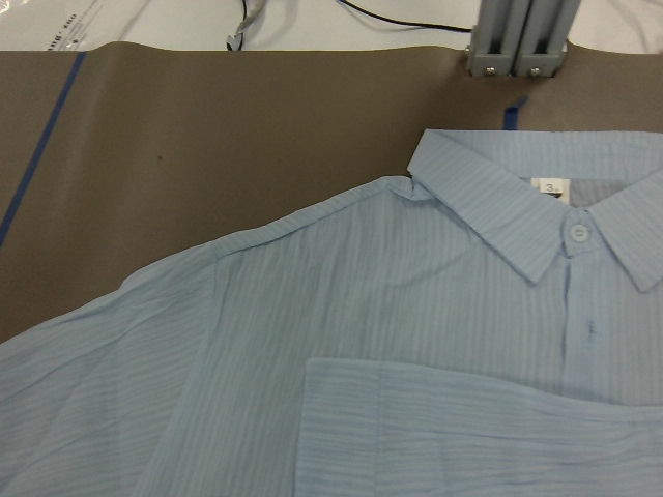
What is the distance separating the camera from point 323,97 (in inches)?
15.70

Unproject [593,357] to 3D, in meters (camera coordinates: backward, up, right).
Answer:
(-0.289, -0.067, 0.157)

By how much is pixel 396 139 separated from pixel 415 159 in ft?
0.093

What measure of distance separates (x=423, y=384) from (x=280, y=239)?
5.63 inches

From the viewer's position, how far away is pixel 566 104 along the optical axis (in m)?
0.359

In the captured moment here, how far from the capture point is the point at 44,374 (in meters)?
0.340

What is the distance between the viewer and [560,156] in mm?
341

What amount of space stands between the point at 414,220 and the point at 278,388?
15.0cm

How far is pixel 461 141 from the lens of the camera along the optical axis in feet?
1.174

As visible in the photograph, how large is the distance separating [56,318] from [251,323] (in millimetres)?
152

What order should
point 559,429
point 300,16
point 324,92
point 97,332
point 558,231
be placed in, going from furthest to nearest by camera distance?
point 300,16, point 324,92, point 97,332, point 558,231, point 559,429

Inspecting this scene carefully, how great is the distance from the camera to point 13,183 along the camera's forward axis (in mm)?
414

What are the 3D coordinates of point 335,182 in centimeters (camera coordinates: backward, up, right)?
(-36.6, 4.9, 0.2)

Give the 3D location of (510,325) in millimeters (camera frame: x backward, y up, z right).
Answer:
(-304, -50, 113)

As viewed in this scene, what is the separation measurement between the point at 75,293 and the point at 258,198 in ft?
0.514

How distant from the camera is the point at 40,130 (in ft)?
1.423

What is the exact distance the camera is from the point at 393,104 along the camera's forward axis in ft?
1.263

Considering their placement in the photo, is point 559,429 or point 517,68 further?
point 517,68

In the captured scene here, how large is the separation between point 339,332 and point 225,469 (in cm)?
11.0

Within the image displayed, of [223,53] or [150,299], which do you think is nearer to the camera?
[150,299]

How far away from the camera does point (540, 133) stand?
1.157 ft

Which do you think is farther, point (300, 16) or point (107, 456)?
point (300, 16)

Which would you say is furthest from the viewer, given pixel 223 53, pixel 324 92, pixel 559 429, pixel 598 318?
pixel 223 53
